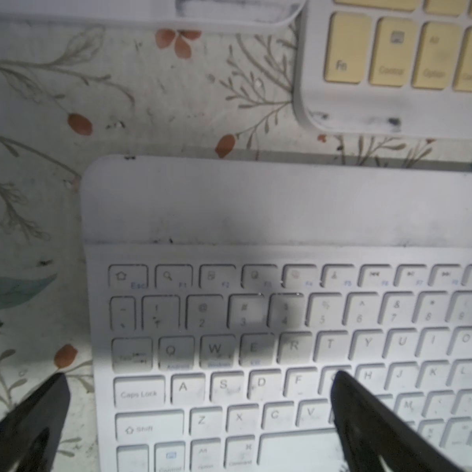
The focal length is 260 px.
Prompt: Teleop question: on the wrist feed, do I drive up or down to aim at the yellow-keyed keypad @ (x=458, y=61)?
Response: up

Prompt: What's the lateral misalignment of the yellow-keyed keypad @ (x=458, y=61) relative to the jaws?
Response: 93 mm to the right

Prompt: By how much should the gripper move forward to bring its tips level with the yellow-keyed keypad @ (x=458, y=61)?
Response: 47 mm

